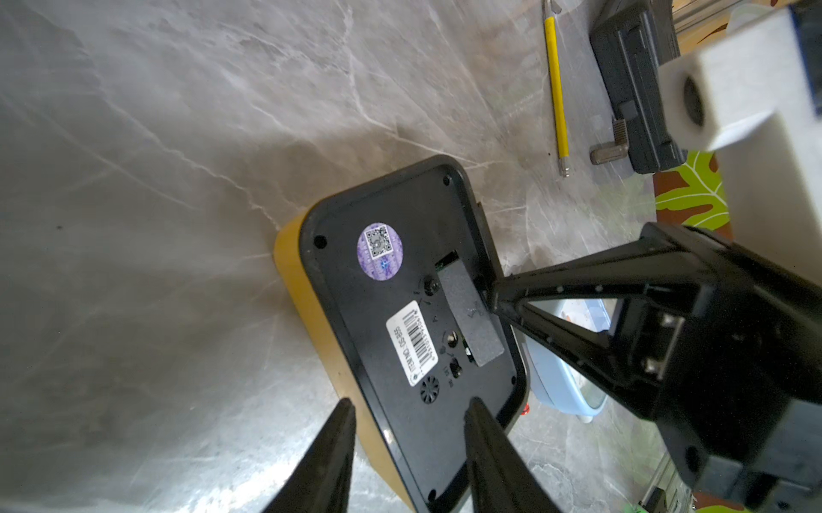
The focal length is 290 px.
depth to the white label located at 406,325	13 cm
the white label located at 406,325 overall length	3 cm
